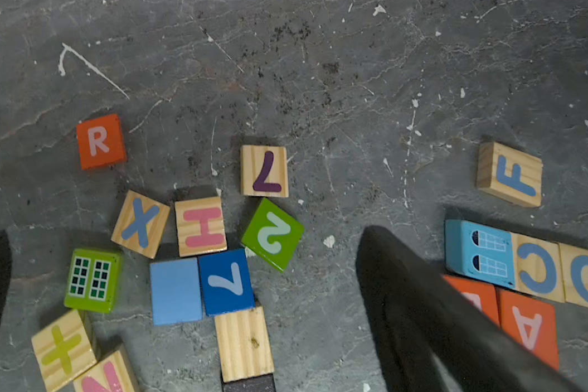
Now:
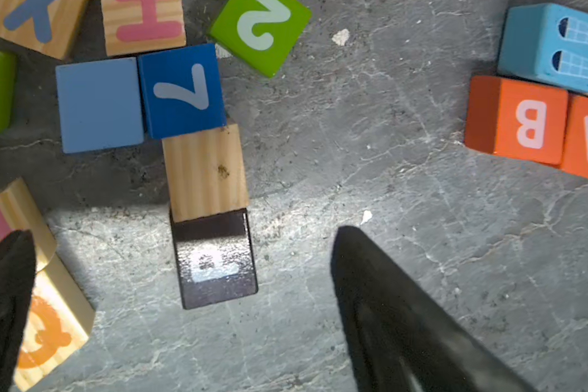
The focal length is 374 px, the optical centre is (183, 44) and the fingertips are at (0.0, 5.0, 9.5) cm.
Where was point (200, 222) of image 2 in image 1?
[241, 383]
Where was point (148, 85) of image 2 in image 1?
[205, 277]
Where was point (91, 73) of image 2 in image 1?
[171, 268]
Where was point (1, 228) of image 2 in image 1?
[113, 381]
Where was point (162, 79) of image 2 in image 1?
[213, 273]
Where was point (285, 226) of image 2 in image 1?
out of view
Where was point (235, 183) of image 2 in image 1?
[263, 352]
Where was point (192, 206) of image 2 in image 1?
[235, 370]
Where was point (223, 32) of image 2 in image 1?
[249, 241]
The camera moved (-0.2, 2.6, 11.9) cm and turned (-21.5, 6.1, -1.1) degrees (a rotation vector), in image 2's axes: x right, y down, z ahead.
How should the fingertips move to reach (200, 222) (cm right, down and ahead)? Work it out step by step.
Match in image 1: (241, 383)
Lens distortion: small, but non-square pixels can throw off triangulation
Estimated depth ≈ 13.8 cm
Right of the camera ≈ 0.6 cm
Down from the camera ≈ 6.2 cm
From the fingertips = (right, down, depth) - fingertips = (0.6, 6.2, 13.8) - (0.0, 5.0, 9.5) = (0.6, 1.2, 4.3) cm
Would closing now pinch that exact spot? no
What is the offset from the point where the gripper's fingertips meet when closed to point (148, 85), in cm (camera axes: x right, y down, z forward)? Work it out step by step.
Match in image 1: (205, 277)
Lens distortion: small, but non-square pixels can throw off triangulation
Estimated depth ≈ 13.7 cm
Right of the camera = (x - centre x) * depth / focal length = (148 - 183) * 13.7 / 374 = -1.3 cm
Down from the camera = (y - centre y) * depth / focal length = (85 - 44) * 13.7 / 374 = 1.5 cm
From the fingertips = (right, down, depth) - fingertips = (-1.3, 1.5, 13.7) - (0.0, 5.0, 9.5) = (-1.3, -3.5, 4.2) cm
Would closing now pinch that exact spot? no
